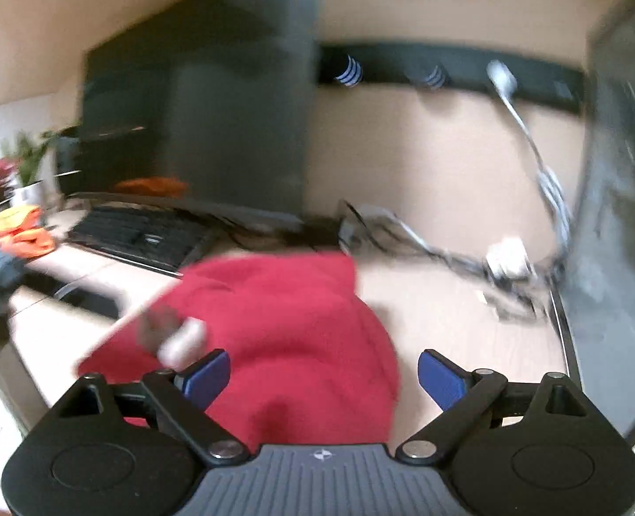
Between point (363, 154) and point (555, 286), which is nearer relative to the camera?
point (555, 286)

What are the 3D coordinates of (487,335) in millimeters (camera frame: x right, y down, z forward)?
(188, 83, 321)

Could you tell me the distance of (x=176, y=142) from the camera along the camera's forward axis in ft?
1.674

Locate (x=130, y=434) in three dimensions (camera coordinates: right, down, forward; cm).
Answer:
(-4.0, 3.7, 5.4)

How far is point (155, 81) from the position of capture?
1.619 feet

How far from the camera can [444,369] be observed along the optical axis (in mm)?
109

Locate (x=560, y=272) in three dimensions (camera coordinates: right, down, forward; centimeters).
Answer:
(37.0, 1.4, 40.1)

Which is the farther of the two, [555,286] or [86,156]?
[86,156]

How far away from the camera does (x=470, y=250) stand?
0.532 m

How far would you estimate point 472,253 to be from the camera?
52.4cm

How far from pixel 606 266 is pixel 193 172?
2.010 feet

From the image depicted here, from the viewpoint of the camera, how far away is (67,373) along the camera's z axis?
0.252 metres

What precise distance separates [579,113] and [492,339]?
1.265 feet

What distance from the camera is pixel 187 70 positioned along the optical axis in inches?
18.06

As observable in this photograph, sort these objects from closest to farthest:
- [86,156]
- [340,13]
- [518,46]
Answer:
[518,46]
[340,13]
[86,156]

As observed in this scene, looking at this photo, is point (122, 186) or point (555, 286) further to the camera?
point (122, 186)

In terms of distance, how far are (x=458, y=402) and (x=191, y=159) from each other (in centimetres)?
53.9

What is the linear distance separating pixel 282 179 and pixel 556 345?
41.1 cm

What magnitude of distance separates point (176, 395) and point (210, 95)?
49.5 centimetres

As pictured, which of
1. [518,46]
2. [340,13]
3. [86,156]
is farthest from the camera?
[86,156]

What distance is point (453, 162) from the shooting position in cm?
50.5

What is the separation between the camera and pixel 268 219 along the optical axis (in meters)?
0.472

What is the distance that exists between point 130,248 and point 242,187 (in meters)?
0.225
